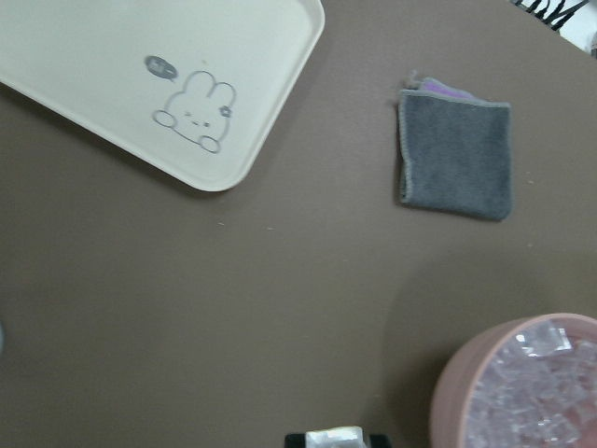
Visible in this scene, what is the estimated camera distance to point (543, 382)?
369 millimetres

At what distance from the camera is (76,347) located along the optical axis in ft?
1.062

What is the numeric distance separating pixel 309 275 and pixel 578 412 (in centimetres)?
26.1

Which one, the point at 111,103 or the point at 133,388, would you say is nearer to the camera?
the point at 133,388

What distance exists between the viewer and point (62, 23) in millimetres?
351

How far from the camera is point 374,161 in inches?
16.36

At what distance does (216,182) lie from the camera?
36.7cm

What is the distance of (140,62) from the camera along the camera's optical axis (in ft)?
1.196

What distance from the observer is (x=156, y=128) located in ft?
1.183

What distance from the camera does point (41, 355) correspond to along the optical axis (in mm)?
317

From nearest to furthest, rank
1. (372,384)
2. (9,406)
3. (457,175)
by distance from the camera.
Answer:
(9,406)
(372,384)
(457,175)

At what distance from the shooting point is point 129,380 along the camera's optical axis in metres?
0.330

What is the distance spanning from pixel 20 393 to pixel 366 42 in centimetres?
42.2

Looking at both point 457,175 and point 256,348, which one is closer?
point 256,348

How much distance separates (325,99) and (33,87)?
245 millimetres

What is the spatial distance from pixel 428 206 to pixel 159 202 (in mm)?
248

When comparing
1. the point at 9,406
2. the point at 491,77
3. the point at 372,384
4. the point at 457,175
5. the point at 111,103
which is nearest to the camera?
the point at 9,406

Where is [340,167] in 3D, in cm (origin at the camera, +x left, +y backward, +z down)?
(-3.9, -40.5, -5.2)

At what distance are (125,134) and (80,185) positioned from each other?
0.176ft

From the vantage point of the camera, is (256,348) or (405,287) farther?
(405,287)

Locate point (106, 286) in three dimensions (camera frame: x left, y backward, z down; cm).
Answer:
(15.0, -33.5, 4.9)

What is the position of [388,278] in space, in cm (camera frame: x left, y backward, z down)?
(-8.3, -40.3, 5.2)

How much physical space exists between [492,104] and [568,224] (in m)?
0.158
